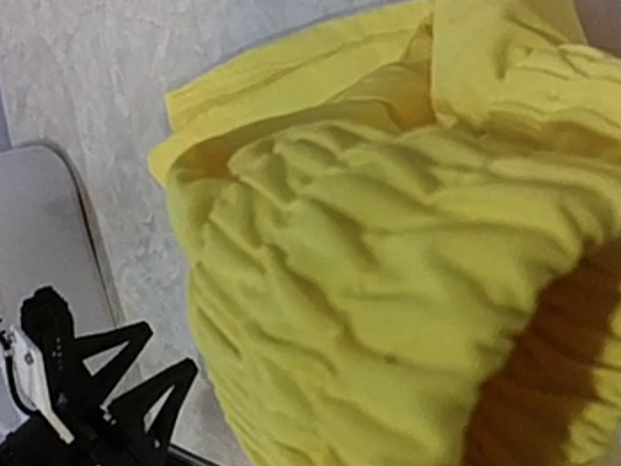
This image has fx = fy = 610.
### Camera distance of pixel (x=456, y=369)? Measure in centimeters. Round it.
7 cm

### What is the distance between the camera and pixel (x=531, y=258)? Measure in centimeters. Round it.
7 cm

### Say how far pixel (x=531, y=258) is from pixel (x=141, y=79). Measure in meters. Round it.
0.46 m

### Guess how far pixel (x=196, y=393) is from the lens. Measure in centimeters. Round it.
58 cm

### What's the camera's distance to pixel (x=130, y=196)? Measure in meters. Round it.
0.54 m

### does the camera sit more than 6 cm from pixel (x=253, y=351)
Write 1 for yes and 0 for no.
1

